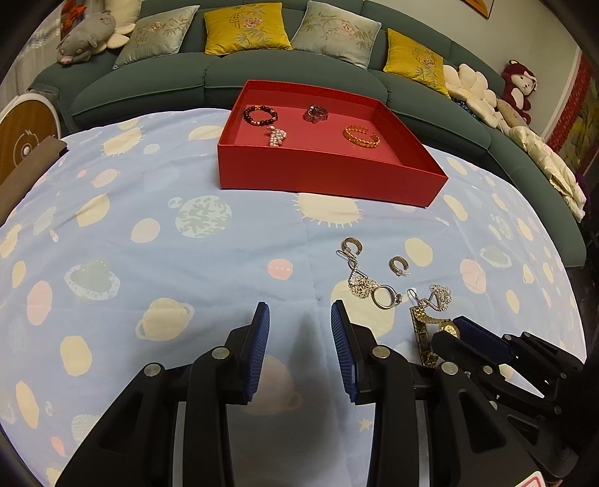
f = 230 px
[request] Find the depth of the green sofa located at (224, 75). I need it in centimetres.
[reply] About 62.0 cm from the camera.
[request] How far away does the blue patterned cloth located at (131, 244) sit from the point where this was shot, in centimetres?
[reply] Its depth is about 16.2 cm.
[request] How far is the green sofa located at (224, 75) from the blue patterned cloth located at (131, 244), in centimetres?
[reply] Around 78.4 cm.
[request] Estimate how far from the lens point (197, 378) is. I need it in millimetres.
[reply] It's roughly 63 mm from the lens.
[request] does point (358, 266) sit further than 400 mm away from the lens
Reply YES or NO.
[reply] NO
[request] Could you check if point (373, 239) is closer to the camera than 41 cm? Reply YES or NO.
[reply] YES
